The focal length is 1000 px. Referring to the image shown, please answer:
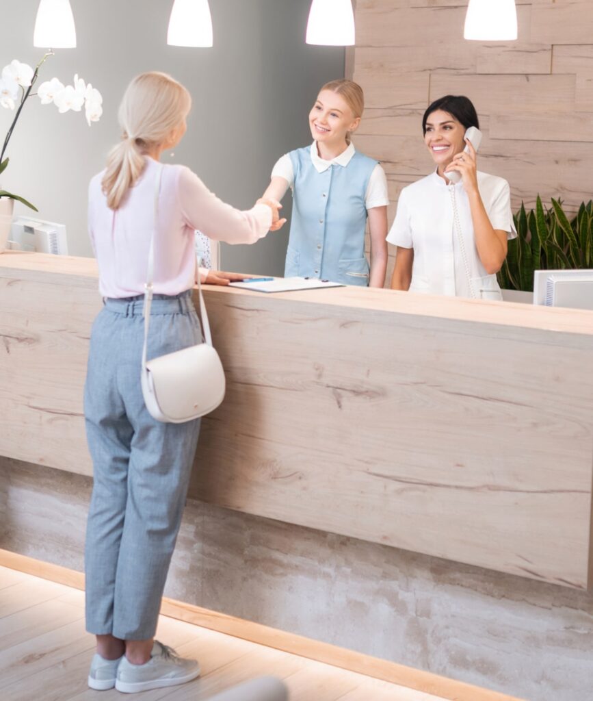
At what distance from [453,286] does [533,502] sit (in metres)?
1.09

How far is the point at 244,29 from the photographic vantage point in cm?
555

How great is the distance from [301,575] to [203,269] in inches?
33.2

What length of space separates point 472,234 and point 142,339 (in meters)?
1.19

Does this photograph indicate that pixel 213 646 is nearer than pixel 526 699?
No

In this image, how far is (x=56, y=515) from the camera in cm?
315

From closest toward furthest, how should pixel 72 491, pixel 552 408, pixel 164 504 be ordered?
1. pixel 552 408
2. pixel 164 504
3. pixel 72 491

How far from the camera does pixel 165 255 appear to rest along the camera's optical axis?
232 cm

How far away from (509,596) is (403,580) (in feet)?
0.88

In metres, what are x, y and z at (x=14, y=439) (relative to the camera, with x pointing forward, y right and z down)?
(2.96, -0.84, 0.26)

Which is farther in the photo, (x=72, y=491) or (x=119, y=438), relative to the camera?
(x=72, y=491)

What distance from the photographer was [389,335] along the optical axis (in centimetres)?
224

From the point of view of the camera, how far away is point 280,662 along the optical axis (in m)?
2.70

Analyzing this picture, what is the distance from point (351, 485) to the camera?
2357 mm

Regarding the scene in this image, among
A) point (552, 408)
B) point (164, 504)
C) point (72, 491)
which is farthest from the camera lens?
point (72, 491)

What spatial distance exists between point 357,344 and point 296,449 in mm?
323

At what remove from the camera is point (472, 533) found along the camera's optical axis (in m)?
2.21

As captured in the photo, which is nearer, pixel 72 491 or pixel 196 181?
pixel 196 181

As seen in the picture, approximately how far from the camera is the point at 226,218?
233 centimetres

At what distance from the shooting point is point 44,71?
14.2 feet

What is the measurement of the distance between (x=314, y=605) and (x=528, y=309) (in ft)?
3.19

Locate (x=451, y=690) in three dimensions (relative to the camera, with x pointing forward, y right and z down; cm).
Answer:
(246, 38, 83)

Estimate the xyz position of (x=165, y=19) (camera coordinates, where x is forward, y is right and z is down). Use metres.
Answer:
(4.95, -0.65, -1.63)
